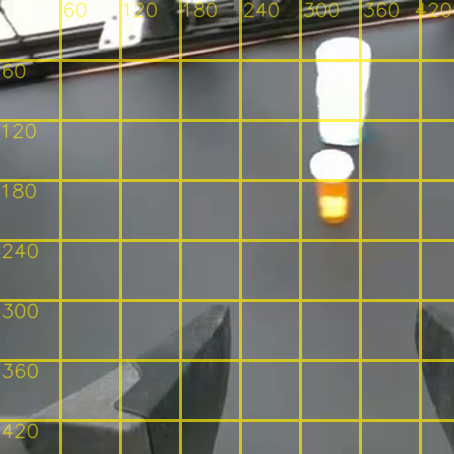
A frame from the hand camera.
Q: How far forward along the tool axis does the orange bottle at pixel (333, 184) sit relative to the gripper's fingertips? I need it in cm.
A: 22.4 cm.
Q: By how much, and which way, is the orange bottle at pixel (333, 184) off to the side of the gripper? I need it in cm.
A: Right: 2.8 cm.
